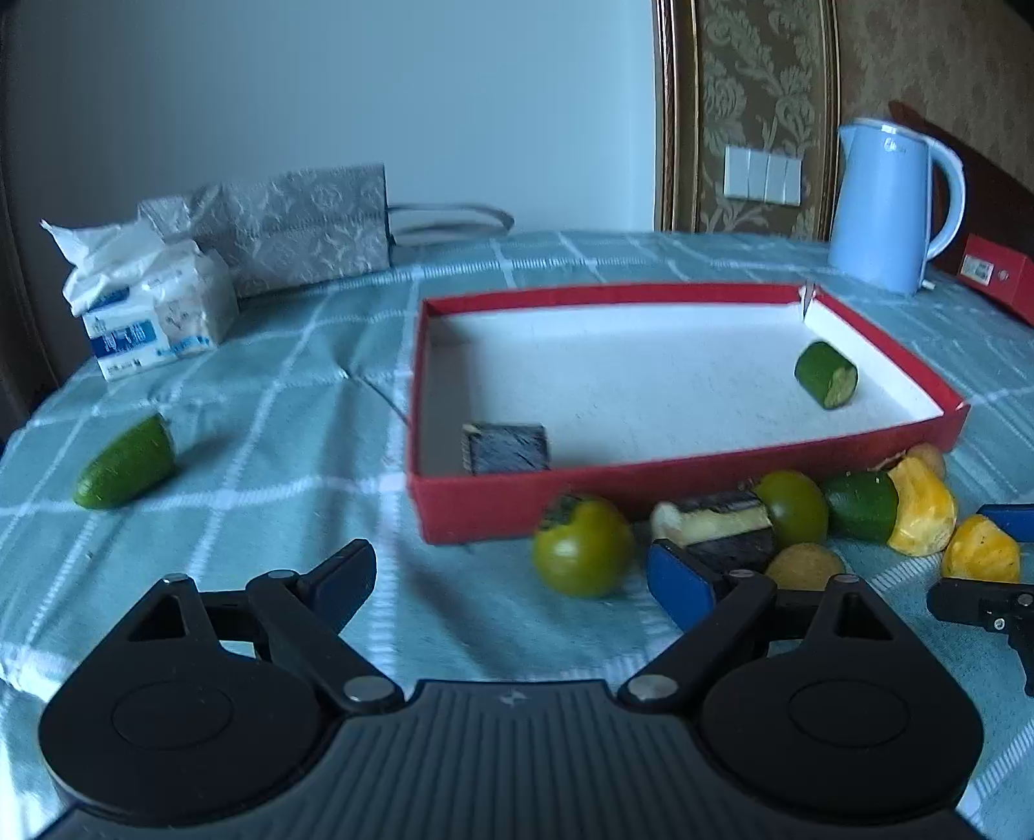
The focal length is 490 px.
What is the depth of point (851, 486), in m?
0.16
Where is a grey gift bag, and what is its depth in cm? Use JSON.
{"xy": [298, 227], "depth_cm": 44.1}
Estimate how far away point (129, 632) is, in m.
0.06
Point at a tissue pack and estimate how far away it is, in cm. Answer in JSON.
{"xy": [152, 311], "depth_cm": 31.4}
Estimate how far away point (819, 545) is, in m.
0.15
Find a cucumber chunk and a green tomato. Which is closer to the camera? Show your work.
Cucumber chunk: pixel (826, 375), depth ~ 23.9 cm
Green tomato: pixel (582, 546), depth ~ 14.7 cm
Compare the depths: 14.7 < 23.9
Answer: green tomato
